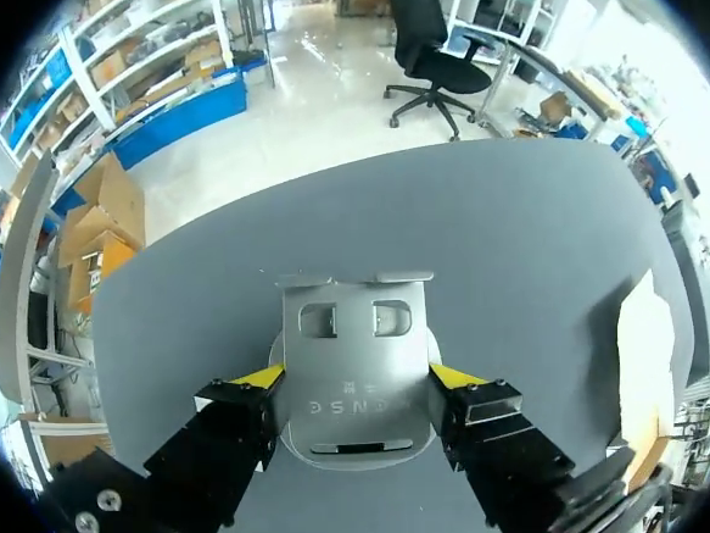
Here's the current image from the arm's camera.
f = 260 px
Depth to the metal phone stand at (353, 383), please.
96 millimetres
What is the true 3D distance from the metal phone stand at (353, 383) to pixel (456, 270)?
161 millimetres
Next: pixel (352, 203) or pixel (267, 176), which is closer to the camera?
Pixel (352, 203)
How far away from the viewer does pixel (428, 220) sit?
241 millimetres
How far away from the viewer does pixel (456, 270) sit?
220 millimetres
What's farther from the viewpoint: pixel (488, 261) or pixel (364, 98)?
Pixel (364, 98)
In the actual world, pixel (428, 220) is how far from pixel (352, 203)?
75 millimetres
